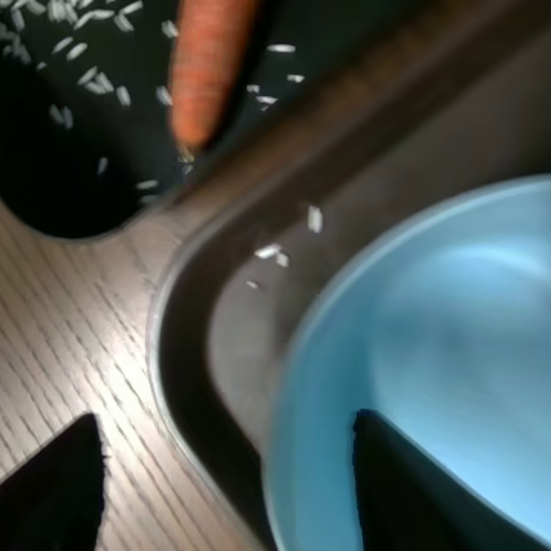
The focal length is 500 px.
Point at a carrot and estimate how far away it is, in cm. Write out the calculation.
Position in the image: (202, 71)
Endpoints: (171, 66), (236, 76)
Apparent span = √((236 - 171)² + (76 - 66)²) = 66 px
Physical span ≈ 1.9 cm
Distance = focal length · physical span / apparent span = 500 · 1.9 / 66 = 14.4 cm
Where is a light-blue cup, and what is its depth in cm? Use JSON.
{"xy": [508, 328], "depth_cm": 13.6}
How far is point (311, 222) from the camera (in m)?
0.148
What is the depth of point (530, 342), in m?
0.136
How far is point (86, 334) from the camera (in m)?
0.172
